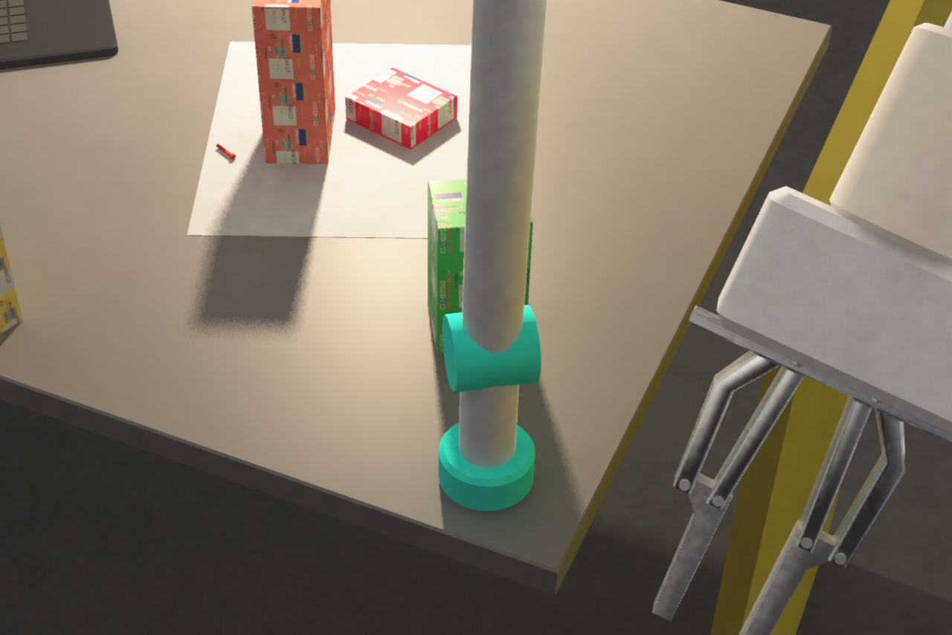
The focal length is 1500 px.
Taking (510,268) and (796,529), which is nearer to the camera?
(796,529)

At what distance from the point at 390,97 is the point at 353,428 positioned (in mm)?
443

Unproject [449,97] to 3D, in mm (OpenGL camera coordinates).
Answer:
(-27, 223, -1525)

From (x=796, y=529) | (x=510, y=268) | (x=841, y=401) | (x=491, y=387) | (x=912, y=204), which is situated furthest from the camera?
(x=841, y=401)

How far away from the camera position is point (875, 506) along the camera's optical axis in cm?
60.6

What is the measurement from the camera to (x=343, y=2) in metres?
1.72

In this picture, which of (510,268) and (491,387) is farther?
(491,387)

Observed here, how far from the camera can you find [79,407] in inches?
48.17

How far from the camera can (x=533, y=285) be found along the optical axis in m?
1.35

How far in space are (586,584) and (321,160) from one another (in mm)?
951

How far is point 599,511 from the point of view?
2298 mm

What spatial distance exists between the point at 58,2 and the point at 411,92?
448mm

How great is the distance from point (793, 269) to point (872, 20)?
303.7 centimetres

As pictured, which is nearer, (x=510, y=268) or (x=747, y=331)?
(x=747, y=331)

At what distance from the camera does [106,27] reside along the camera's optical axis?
164.6 centimetres

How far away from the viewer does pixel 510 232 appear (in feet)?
3.21

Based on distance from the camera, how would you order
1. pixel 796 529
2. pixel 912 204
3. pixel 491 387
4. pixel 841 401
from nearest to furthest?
pixel 912 204 → pixel 796 529 → pixel 491 387 → pixel 841 401

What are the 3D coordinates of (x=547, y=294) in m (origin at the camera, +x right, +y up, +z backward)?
(0.064, 0.021, -1.340)

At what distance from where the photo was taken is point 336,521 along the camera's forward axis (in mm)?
2272

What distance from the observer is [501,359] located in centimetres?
105.4

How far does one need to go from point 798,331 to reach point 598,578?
166.1cm

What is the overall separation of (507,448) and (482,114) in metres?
0.31

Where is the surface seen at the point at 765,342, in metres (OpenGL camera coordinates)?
(0.114, -0.010, -0.590)
